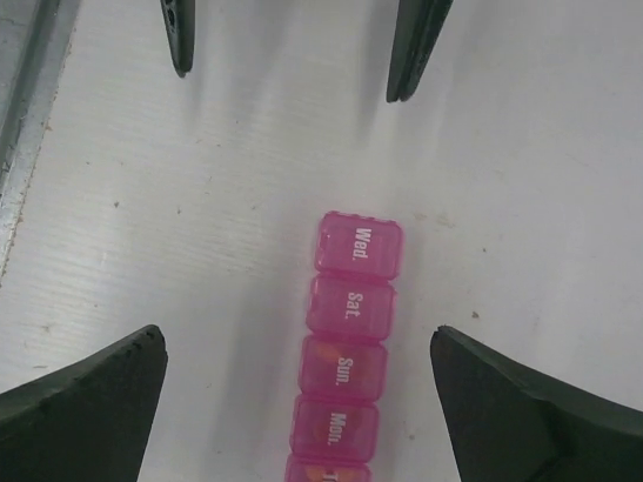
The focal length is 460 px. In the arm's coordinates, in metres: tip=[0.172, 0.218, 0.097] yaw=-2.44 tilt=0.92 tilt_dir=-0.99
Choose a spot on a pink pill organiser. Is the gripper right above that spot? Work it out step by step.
Pink pill organiser: pixel (357, 250)
Where the gripper would land: (276, 323)
Offset right in the image ≈ 0.035 m
Offset up in the image ≈ 0.034 m
Image right, in the arm's axes = (cos(yaw), sin(yaw)) = (cos(-2.44), sin(-2.44)) = (-0.764, -0.645)
Image up, in the arm's axes = (-sin(yaw), cos(yaw)) = (0.645, -0.764)
Move = offset right · image right + offset up · image up = 0.035 · (-0.764, -0.645) + 0.034 · (0.645, -0.764) = (-0.005, -0.049) m
New position = tip + move = (0.172, 0.218) + (-0.005, -0.049) = (0.167, 0.169) m
Distance to move = √((-0.005)² + (-0.049)²) = 0.049 m
Lined up (within 0.02 m)? 0.049 ≥ 0.02, so no
